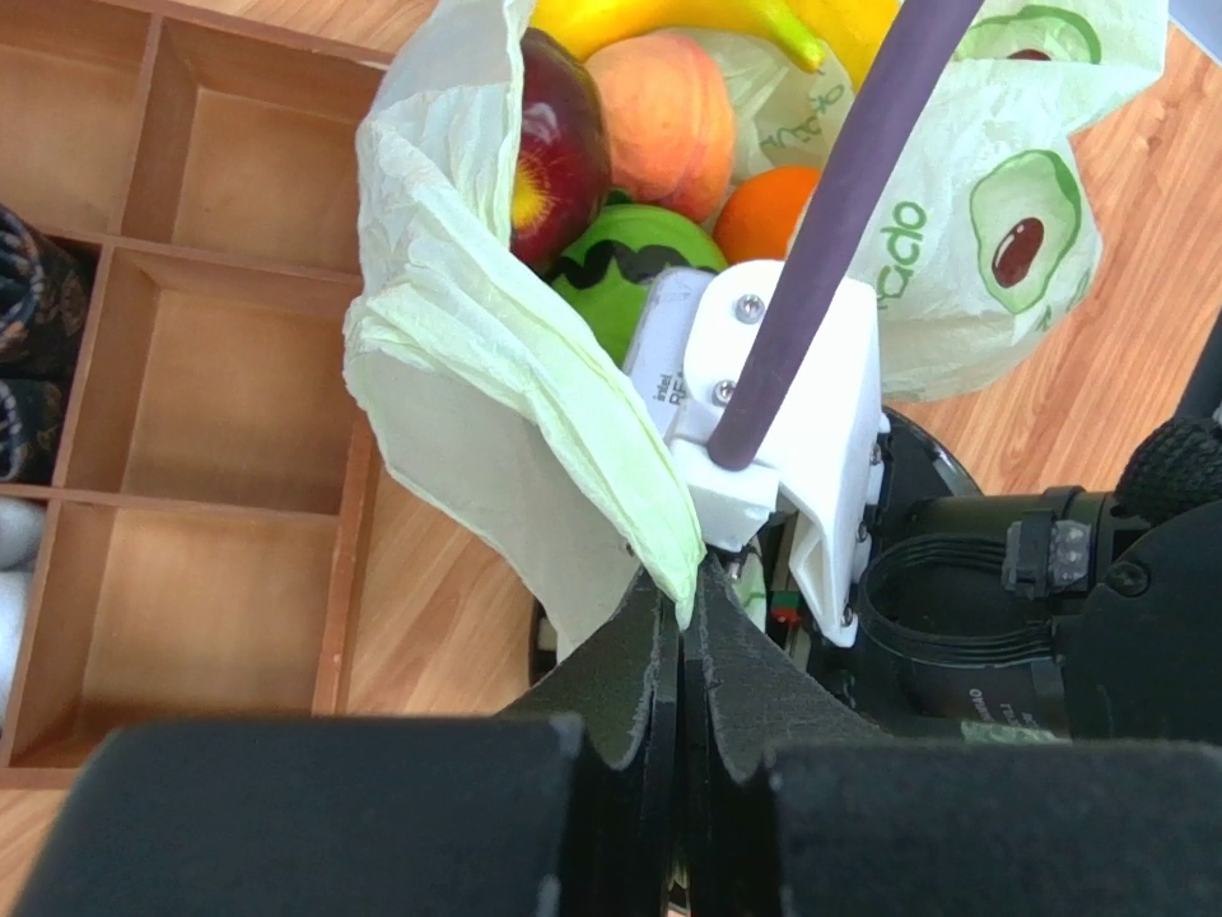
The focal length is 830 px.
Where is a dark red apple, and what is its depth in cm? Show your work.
Position in the image: (560, 144)
Endpoints: (558, 255), (569, 54)
Apparent span = sqrt((569 - 558)^2 + (255 - 54)^2) = 201 px
Actual span ≈ 6.3 cm
Depth = focal length * actual span / apparent span = 830 * 6.3 / 201 = 26.0 cm
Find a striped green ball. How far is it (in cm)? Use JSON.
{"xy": [616, 257], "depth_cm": 27.1}
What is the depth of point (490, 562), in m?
0.336
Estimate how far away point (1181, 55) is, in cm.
48.4
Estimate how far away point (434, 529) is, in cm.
33.1
